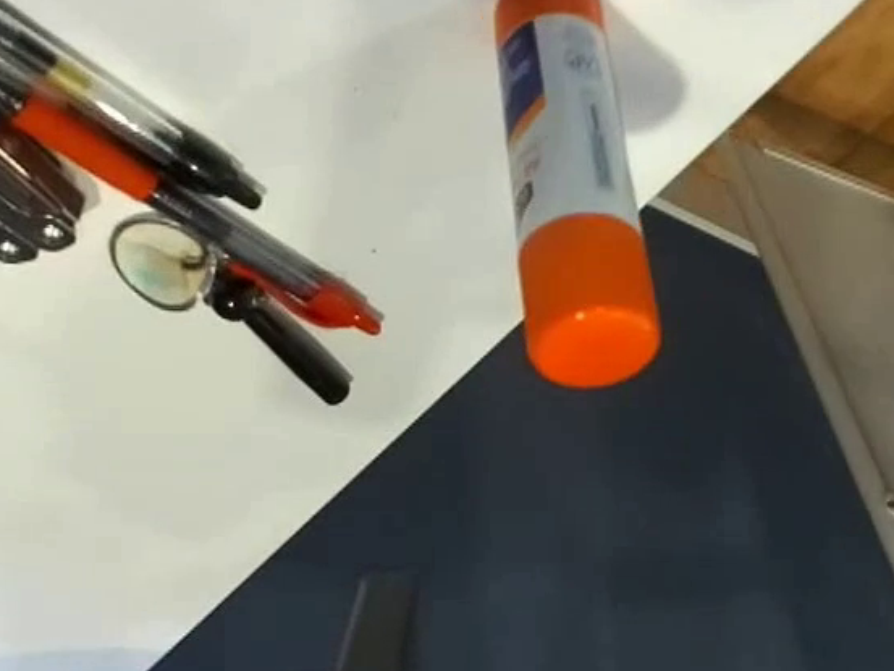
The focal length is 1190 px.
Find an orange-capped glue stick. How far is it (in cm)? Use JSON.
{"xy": [592, 316], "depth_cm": 22.7}
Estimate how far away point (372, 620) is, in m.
0.142
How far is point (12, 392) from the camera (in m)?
0.398
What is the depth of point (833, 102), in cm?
123.3
